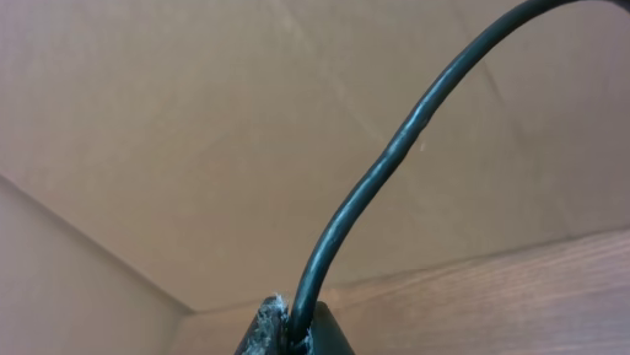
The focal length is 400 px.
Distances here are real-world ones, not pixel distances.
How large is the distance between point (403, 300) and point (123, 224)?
1.777 ft

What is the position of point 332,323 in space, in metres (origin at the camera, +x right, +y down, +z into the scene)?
(0.003, 0.029, 0.079)

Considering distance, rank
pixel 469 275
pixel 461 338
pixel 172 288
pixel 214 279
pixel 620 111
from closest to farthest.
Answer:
pixel 620 111 < pixel 461 338 < pixel 469 275 < pixel 214 279 < pixel 172 288

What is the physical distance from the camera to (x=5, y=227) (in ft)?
2.66

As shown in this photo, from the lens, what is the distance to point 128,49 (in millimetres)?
461

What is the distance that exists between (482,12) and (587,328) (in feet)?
1.18

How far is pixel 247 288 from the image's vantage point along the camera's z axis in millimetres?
826

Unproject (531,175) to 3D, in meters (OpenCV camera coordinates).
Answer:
(0.245, -0.003, 0.456)

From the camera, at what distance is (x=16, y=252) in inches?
32.09

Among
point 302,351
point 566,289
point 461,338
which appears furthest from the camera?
point 461,338

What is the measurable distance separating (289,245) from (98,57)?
1.292 feet

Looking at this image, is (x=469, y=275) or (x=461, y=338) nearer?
(x=461, y=338)

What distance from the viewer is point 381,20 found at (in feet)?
1.20

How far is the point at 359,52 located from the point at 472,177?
20.6 cm

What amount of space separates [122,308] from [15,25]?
0.69 metres

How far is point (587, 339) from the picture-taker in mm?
438

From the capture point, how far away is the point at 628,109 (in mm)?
377

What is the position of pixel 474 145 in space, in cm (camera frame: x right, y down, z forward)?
(17.7, -3.5, 44.4)

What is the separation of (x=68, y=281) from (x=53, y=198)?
221 millimetres

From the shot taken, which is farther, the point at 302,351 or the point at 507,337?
the point at 507,337

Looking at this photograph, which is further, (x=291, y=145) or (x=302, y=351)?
(x=291, y=145)

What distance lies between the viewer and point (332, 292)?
73.3cm

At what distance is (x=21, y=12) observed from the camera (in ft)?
1.51
